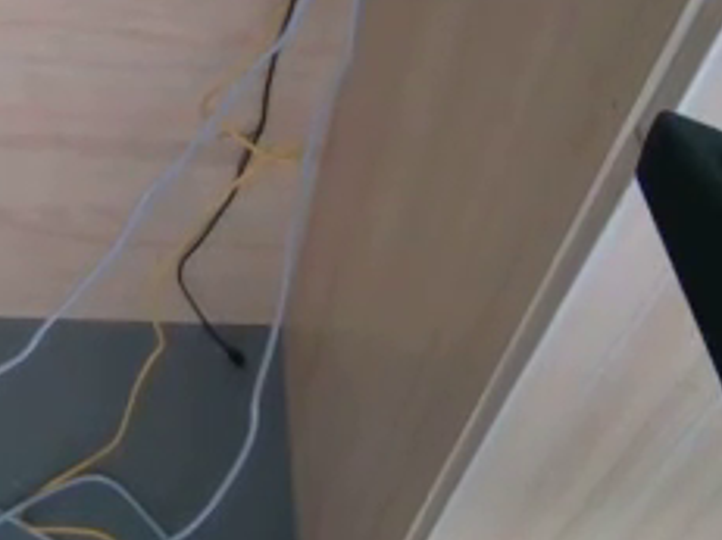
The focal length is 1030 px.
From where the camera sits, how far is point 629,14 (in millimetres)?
465

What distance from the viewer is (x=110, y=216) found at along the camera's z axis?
3.959 ft

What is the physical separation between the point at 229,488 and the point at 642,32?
3.031 ft

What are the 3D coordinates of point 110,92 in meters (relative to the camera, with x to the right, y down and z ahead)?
(-0.257, -0.184, 1.056)

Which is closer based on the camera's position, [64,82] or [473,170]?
[473,170]

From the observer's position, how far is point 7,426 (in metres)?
1.25

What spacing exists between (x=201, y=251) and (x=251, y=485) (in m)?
0.28

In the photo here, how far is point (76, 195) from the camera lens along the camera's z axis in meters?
1.17

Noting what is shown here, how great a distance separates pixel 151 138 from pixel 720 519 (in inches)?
25.66

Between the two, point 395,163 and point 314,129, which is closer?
point 395,163

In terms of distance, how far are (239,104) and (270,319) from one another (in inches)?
14.86

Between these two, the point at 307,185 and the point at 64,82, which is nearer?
the point at 64,82

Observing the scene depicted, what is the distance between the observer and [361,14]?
96.3 cm

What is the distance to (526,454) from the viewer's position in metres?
0.68

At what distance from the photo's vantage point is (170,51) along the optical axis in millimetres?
1024

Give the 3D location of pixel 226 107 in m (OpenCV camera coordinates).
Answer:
(-0.140, -0.170, 1.090)

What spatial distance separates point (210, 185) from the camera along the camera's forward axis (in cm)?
117.8

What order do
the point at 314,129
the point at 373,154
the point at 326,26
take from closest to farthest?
the point at 373,154 → the point at 326,26 → the point at 314,129

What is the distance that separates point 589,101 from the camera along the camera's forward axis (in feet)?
1.65

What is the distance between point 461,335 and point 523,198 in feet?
0.42

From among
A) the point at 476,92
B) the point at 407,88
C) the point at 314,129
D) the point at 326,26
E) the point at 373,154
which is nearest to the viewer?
the point at 476,92

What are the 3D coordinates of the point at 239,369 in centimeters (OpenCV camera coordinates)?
(-15.6, 12.7, 134.9)

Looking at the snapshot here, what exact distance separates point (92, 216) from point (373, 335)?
454 millimetres
